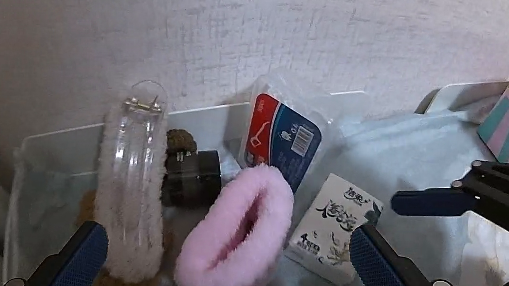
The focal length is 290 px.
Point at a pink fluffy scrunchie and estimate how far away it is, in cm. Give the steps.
Position in the image: (228, 258)
Edge pixels: (206, 215), (275, 267)
Span in the image = √((275 − 206)² + (267 − 215)²) = 86 px
True span ≈ 4.3 cm
Distance from the camera = focal length × true span / span in the image = 290 × 4.3 / 86 = 14.5 cm
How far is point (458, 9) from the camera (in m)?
0.178
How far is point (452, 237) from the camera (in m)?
0.186
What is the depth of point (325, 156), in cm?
22.9
